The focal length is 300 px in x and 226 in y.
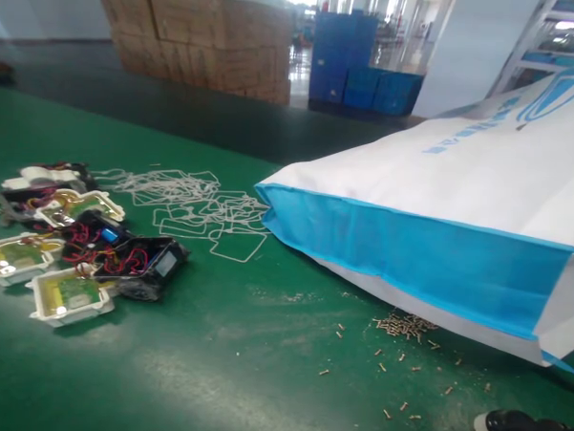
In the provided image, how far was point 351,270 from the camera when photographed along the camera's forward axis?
0.333 meters

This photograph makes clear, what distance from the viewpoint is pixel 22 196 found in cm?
47.1

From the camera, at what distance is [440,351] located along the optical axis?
0.902 feet

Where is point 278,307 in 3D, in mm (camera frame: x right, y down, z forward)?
(-9, 140, 329)

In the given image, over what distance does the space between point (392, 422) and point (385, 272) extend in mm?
175

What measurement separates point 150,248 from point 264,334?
0.199 meters

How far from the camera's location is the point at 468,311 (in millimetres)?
209

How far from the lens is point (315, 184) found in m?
0.367

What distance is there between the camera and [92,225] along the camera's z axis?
0.417 meters

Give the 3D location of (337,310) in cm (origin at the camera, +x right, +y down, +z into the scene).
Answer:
(5.9, 14.5, 32.6)

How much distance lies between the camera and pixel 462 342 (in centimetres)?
28.7

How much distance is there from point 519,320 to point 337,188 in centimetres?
22.6

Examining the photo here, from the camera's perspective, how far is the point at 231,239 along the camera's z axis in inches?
17.87

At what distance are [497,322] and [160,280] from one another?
0.322 m

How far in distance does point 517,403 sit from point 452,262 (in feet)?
0.660

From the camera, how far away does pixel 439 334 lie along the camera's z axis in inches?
11.52

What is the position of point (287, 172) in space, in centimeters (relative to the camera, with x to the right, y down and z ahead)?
(0.4, -7.4, 44.5)

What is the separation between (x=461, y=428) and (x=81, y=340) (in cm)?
37.1
